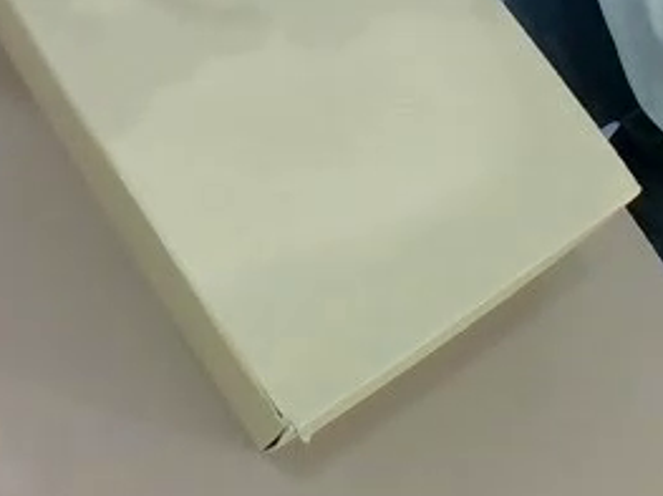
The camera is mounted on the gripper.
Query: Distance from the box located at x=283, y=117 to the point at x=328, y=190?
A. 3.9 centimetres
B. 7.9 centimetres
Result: A
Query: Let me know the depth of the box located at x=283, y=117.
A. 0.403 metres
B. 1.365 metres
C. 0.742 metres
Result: A
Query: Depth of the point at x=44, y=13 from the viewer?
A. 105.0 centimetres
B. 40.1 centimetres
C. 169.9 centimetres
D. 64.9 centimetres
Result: B
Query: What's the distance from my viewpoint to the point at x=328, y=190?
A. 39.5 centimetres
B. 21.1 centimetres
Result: A
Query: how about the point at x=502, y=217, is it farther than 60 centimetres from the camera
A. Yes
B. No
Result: B
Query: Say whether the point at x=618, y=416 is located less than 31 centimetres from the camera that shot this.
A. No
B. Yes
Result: A
